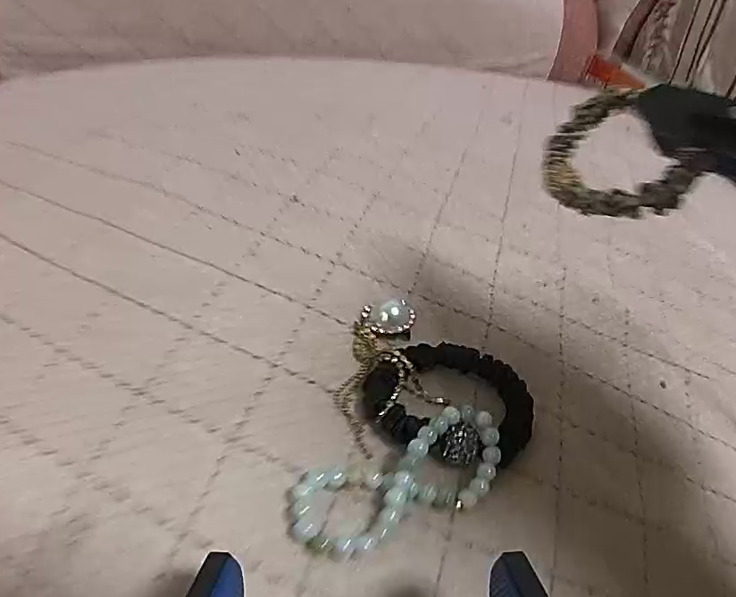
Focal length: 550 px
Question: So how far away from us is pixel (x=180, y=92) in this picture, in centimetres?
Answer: The depth is 36.1 centimetres.

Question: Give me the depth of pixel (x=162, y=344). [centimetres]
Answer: Close to 18.0 centimetres.

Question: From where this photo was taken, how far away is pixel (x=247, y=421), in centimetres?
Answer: About 16.4 centimetres from the camera.

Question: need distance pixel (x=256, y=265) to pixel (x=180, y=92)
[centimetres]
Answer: That's roughly 21.3 centimetres.

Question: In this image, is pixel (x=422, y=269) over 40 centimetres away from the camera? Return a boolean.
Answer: False

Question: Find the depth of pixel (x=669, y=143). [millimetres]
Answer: About 157 millimetres.

